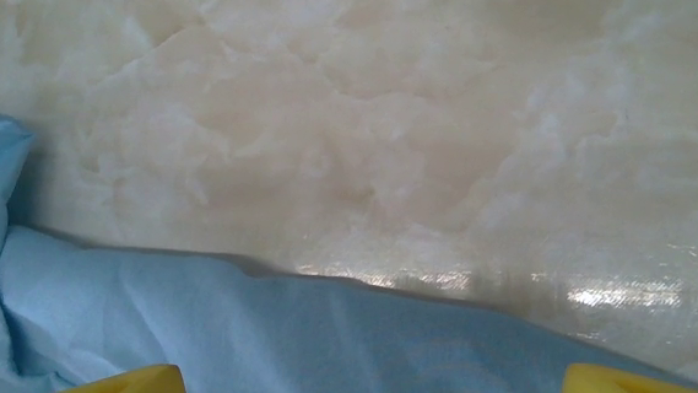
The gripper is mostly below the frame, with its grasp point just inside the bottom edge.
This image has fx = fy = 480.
Input: side-to-side offset of the blue cloth @ (x=330, y=388) from fingertips
In inches, please.
Output: left by 0.6 inches
Input: How far is it, along the gripper's heading, from the fingertips to the blue cloth @ (x=330, y=388)? In inches, please.
Output: around 2.9 inches
